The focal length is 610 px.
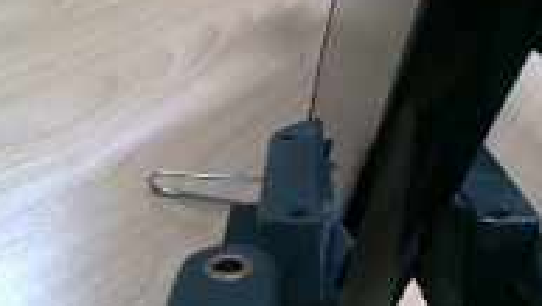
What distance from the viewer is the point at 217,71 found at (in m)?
0.369

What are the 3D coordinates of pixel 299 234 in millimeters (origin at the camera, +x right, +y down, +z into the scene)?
(4, 11, 80)

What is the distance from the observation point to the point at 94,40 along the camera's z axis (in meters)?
0.339

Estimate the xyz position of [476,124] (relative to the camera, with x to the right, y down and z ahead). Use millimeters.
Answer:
(25, -3, 73)

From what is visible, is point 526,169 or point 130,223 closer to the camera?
point 130,223

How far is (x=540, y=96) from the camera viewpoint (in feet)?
1.786

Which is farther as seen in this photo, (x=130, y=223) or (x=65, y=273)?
(x=130, y=223)

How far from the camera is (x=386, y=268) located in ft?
0.292

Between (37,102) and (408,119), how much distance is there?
0.256 meters

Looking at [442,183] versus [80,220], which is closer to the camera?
[442,183]

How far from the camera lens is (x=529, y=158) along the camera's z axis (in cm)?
47.0

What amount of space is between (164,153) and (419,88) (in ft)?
0.821

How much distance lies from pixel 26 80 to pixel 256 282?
0.263 m

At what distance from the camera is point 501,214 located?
8.0 centimetres

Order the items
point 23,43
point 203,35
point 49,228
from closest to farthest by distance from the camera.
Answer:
1. point 49,228
2. point 23,43
3. point 203,35

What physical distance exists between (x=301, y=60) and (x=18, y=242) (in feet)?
0.745

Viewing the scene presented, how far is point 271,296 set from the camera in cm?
7.0

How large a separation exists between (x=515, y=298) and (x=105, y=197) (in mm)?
229

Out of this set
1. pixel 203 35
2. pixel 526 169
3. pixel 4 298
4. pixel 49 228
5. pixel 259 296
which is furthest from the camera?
pixel 526 169

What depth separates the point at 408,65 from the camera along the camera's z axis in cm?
7.3

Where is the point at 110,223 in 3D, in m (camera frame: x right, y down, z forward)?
(-0.070, 0.031, 0.275)

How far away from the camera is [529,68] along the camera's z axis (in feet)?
1.868

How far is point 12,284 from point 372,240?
0.635ft
